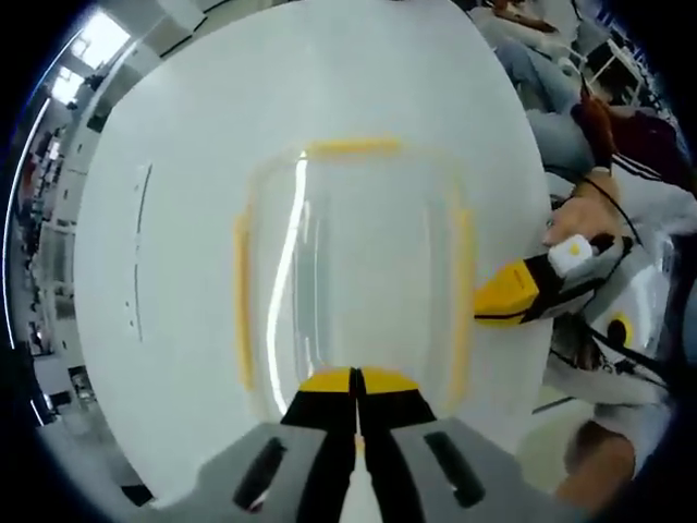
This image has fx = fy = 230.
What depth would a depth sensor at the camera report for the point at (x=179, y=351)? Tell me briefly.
It's 0.225 meters away.

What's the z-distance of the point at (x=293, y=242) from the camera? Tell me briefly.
Around 0.211 meters.

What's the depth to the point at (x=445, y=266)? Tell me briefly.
I'd say 0.194 meters.

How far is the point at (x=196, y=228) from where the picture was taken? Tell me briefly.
The point at (x=196, y=228) sits about 0.227 meters away.

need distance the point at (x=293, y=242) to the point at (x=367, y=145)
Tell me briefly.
About 0.120 meters apart.

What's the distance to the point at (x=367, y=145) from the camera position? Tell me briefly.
Roughly 0.208 meters from the viewpoint.

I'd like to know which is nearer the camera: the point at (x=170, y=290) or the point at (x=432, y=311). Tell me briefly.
The point at (x=432, y=311) is closer to the camera.

